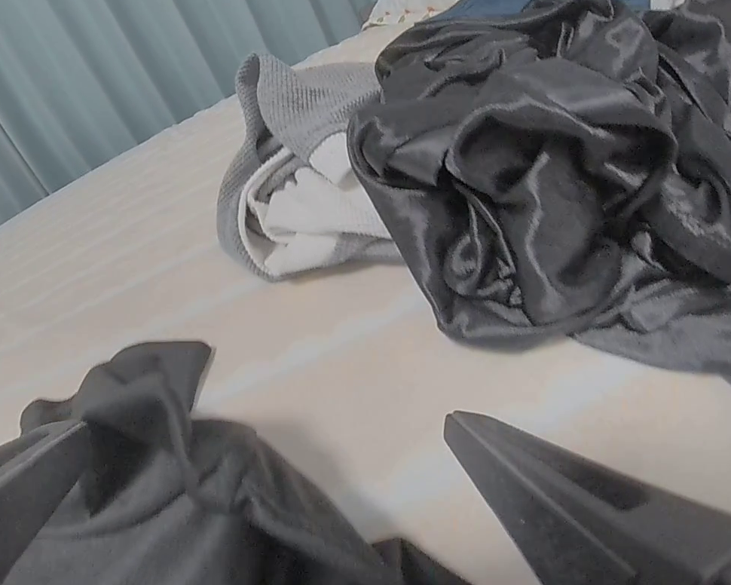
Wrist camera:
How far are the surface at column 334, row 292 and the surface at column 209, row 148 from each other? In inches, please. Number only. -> 17.3
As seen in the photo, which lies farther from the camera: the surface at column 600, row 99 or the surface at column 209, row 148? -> surface at column 209, row 148
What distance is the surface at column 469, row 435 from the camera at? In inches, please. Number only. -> 3.8
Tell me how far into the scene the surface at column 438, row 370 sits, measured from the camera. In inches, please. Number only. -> 6.3
